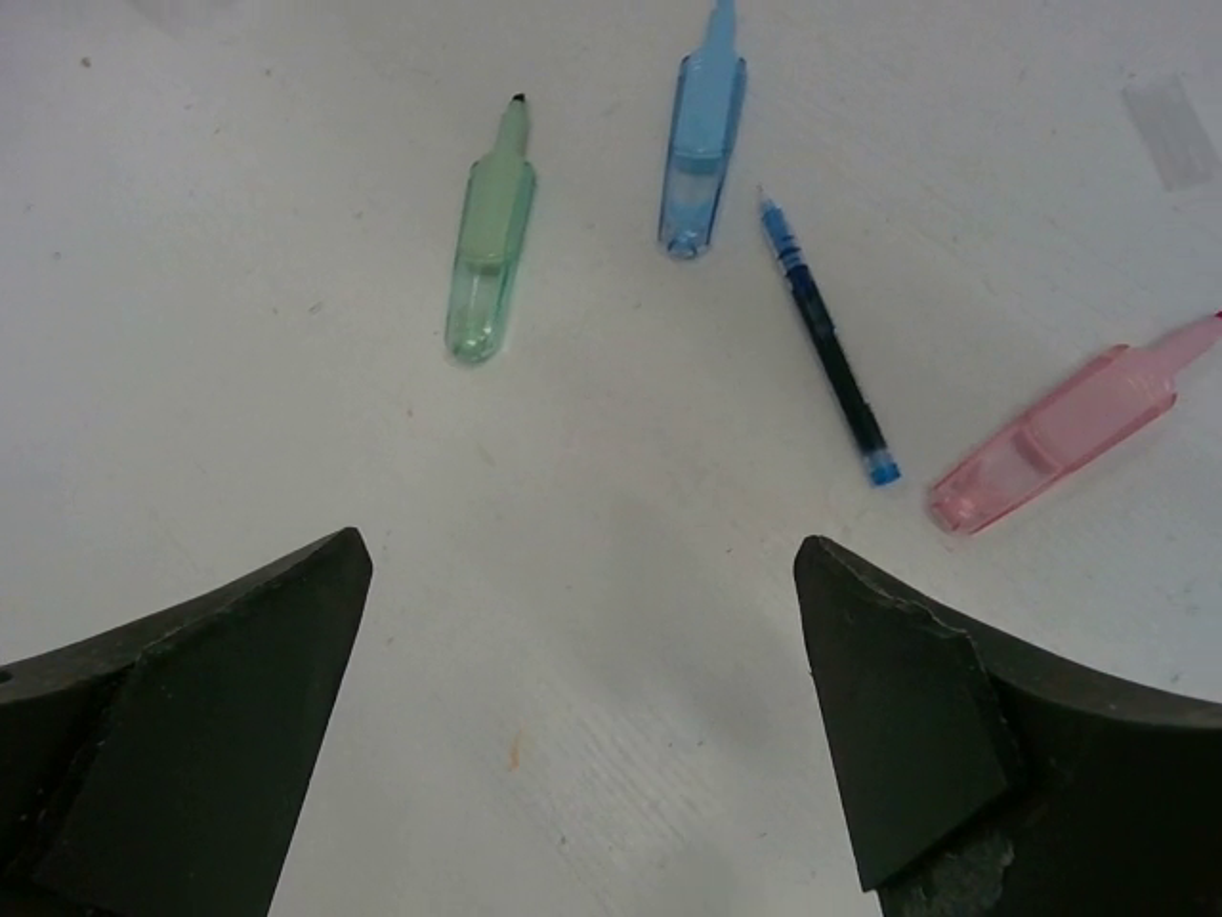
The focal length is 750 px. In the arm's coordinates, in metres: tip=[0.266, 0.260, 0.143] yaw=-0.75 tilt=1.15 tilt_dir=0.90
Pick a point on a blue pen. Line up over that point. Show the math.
Blue pen: at (711, 90)
Spot straight below the gripper: (658, 603)
Error right in the picture ≈ 0.026 m
Error up in the picture ≈ 0.195 m
Picture right, in the arm's axes = (cos(yaw), sin(yaw)) = (cos(-0.75), sin(-0.75)) = (0.732, -0.682)
Picture up, in the arm's axes = (-sin(yaw), cos(yaw)) = (0.682, 0.732)
Move = error right · picture right + error up · picture up = 0.026 · (0.732, -0.682) + 0.195 · (0.682, 0.732) = (0.152, 0.125) m
Goal = tip + move = (0.266, 0.260) + (0.152, 0.125) = (0.418, 0.385) m
Distance to move = √(0.152² + 0.125²) = 0.197 m
Lined up before moving (within 0.02 m)? 0.197 ≥ 0.02, so no
